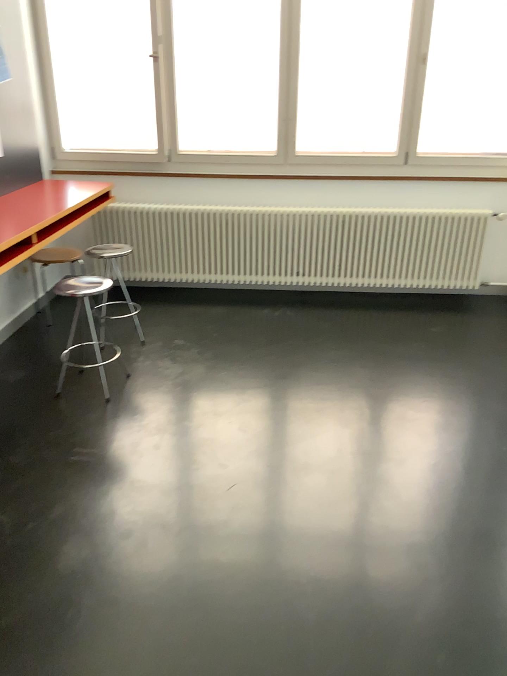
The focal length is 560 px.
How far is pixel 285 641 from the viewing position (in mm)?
1687

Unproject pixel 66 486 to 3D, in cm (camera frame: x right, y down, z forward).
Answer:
(-77, 64, 233)

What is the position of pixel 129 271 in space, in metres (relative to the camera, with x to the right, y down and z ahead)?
(-0.99, -0.47, 4.52)

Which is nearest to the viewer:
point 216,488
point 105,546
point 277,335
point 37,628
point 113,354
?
point 37,628

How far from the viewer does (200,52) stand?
13.4ft

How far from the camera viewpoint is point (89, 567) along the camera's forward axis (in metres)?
1.94

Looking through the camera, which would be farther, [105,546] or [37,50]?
[37,50]

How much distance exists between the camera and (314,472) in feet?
7.98

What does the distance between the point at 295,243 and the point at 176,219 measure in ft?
3.05

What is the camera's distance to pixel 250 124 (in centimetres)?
425

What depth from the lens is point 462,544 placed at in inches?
80.7

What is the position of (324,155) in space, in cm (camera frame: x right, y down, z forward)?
(55, -132, 423)

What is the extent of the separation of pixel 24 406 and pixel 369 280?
8.84 ft

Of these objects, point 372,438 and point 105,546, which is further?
point 372,438

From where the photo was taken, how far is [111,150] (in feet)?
14.3

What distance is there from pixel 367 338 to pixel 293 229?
1.10 metres

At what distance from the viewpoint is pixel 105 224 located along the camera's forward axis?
14.2 ft

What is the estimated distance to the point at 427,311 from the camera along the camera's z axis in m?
4.12

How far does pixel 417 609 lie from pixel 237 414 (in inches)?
51.6

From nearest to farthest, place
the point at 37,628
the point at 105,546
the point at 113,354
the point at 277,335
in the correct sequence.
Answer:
the point at 37,628 → the point at 105,546 → the point at 113,354 → the point at 277,335

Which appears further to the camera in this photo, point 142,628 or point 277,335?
point 277,335

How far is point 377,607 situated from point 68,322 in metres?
2.81

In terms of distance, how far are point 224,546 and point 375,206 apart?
295 centimetres
